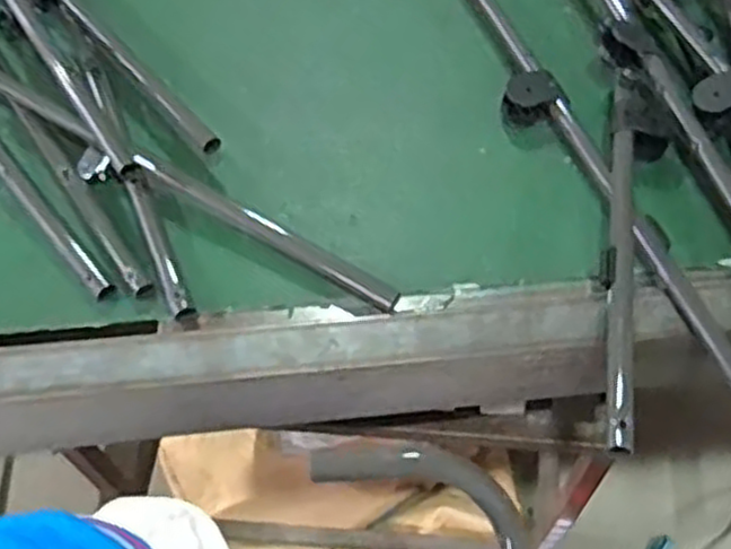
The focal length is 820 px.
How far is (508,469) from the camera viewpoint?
1.427m

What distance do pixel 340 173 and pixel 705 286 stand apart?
0.355 m

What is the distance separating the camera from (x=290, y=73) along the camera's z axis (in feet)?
2.860

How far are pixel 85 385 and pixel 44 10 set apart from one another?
43.8 cm

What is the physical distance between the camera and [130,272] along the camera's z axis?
71.2 centimetres

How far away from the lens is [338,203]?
0.776 meters

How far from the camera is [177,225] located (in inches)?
29.47

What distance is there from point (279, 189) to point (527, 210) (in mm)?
233

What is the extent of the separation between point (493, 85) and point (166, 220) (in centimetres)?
35.0

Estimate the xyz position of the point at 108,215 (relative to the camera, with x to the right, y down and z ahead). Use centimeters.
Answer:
(-22.2, -5.3, 74.8)

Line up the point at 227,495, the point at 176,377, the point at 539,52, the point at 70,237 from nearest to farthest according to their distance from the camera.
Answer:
the point at 176,377 → the point at 70,237 → the point at 539,52 → the point at 227,495

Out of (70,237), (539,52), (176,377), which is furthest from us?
(539,52)

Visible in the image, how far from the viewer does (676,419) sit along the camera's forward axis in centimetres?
147.5

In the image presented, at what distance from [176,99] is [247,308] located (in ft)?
0.849

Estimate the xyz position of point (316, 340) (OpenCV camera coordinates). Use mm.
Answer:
(-38, 53, 677)

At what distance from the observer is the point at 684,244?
711mm

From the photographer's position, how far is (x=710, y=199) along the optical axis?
759 mm

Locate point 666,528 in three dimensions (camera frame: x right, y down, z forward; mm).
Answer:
(535, 448, 1433)

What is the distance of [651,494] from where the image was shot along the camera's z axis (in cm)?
147.3

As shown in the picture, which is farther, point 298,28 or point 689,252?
point 298,28

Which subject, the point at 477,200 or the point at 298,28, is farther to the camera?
the point at 298,28

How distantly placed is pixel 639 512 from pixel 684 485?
4.10 inches

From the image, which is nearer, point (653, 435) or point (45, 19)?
point (45, 19)
